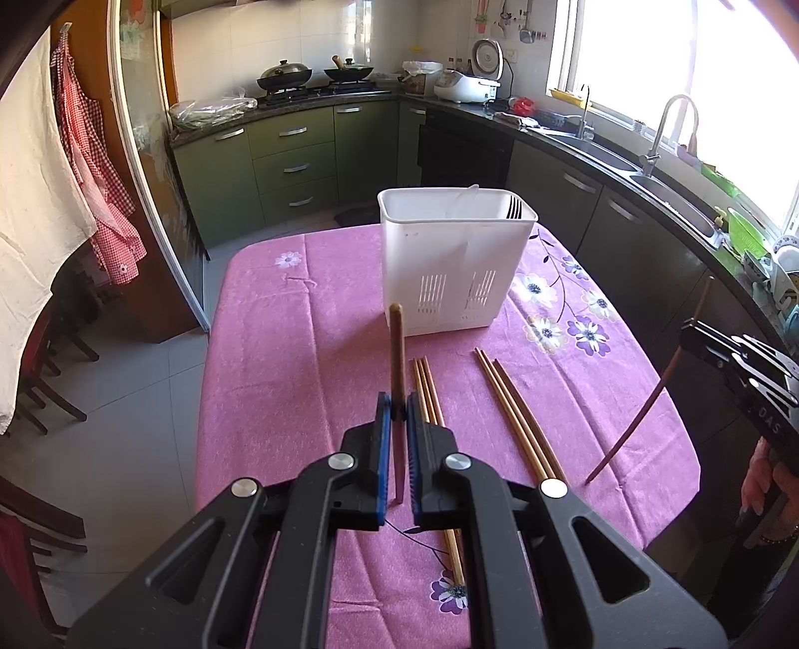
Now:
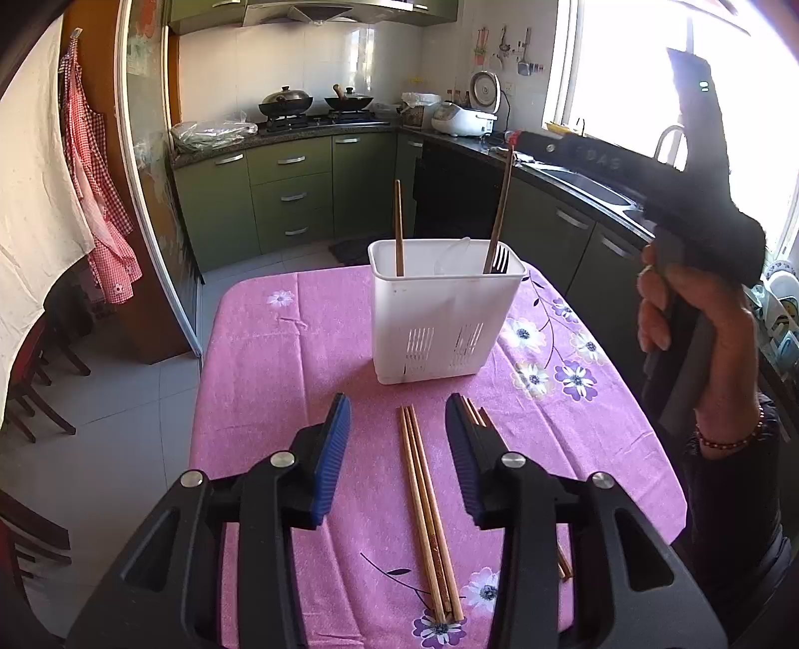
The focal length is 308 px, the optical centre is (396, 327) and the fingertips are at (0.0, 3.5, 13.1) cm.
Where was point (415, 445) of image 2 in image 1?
[429, 397]
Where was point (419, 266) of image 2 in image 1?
[429, 214]
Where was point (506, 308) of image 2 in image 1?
[517, 257]
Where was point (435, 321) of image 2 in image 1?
[447, 267]
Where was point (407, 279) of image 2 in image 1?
[419, 222]
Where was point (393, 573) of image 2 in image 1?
[410, 532]
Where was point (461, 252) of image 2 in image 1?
[470, 200]
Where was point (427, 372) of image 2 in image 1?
[440, 324]
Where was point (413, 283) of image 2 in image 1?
[425, 226]
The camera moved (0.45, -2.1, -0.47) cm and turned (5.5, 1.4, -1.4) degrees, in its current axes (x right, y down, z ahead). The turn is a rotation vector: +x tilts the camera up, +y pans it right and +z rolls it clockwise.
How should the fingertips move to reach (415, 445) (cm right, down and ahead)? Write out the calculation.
In image 1: (429, 397)
Lens distortion: too large to triangulate
Depth by eye ≈ 30.3 cm
Right of the camera ≈ 1.9 cm
Down from the camera ≈ 12.3 cm
Offset = (right, down, depth) − fingertips = (1.9, 12.3, 30.3) − (0.0, 3.5, 13.1) = (1.9, 8.8, 17.2) cm
Between the fingers? no
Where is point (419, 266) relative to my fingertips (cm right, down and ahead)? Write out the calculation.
In image 1: (429, 214)
Lens distortion: too large to triangulate
Depth by eye ≈ 30.3 cm
Right of the camera = (x − centre x) × depth ÷ focal length = (419 − 396) × 30.3 ÷ 308 = 2.3 cm
Down from the camera = (y − centre y) × depth ÷ focal length = (266 − 327) × 30.3 ÷ 308 = -6.0 cm
Offset = (right, down, depth) − fingertips = (2.3, -6.0, 30.3) − (0.0, 3.5, 13.1) = (2.3, -9.5, 17.2) cm
Between the fingers? no
